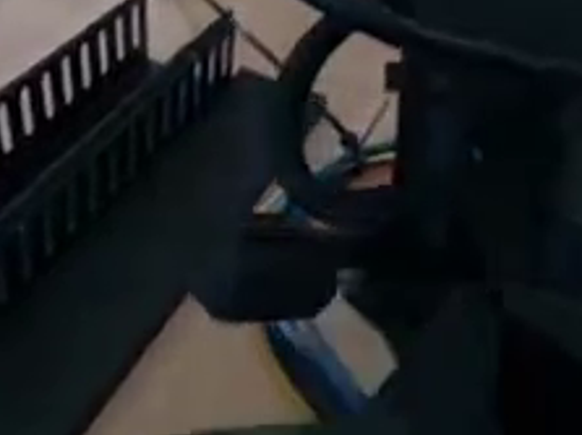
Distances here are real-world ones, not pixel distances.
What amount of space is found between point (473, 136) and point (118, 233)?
186mm

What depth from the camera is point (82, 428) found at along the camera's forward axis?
0.299 meters

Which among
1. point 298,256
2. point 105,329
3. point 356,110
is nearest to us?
point 298,256

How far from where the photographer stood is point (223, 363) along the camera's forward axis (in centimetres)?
32.4

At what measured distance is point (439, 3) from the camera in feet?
0.565

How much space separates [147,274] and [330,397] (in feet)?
0.294

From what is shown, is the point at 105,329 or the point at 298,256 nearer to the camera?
the point at 298,256

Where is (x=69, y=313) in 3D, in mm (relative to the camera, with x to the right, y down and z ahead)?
(-80, 35, 331)

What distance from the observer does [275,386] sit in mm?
317

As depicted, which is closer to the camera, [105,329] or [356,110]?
[105,329]

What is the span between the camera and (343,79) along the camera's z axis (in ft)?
1.530

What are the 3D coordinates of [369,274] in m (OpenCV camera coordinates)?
(0.023, 0.016, 0.244)

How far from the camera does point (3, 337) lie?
0.321 meters

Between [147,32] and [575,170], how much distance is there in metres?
0.320

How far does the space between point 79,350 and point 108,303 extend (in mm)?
23

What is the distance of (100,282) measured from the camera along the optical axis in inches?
13.50

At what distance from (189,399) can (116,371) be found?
28 millimetres

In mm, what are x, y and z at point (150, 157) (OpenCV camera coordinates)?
(-61, -27, 392)

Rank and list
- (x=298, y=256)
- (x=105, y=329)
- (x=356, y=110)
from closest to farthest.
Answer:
(x=298, y=256) < (x=105, y=329) < (x=356, y=110)

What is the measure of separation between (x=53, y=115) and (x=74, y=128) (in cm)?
1.1

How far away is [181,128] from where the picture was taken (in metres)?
0.410

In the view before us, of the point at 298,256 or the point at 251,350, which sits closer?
the point at 298,256

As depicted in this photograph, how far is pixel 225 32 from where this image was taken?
0.420m
